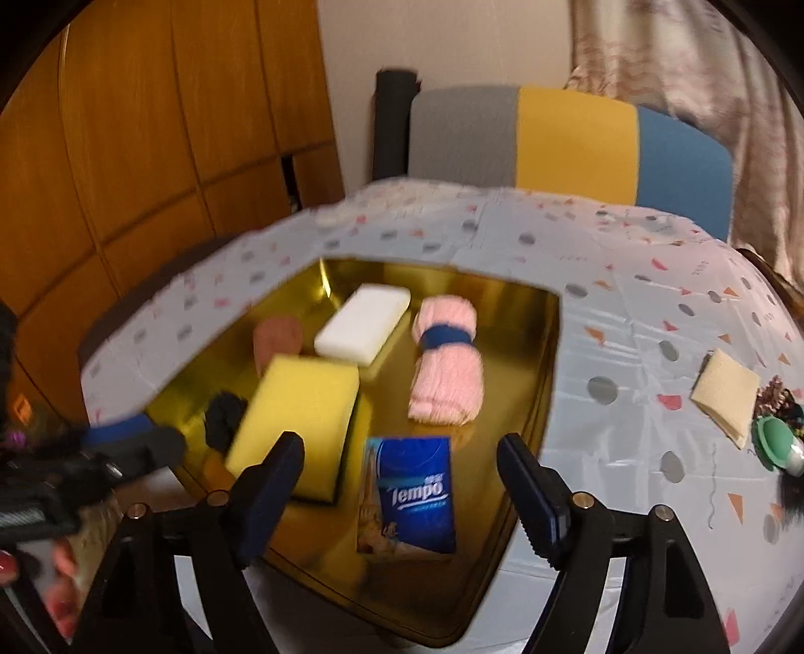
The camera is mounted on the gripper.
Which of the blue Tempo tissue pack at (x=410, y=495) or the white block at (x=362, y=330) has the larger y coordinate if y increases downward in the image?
the blue Tempo tissue pack
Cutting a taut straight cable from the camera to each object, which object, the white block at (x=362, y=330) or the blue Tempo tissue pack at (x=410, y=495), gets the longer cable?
the white block
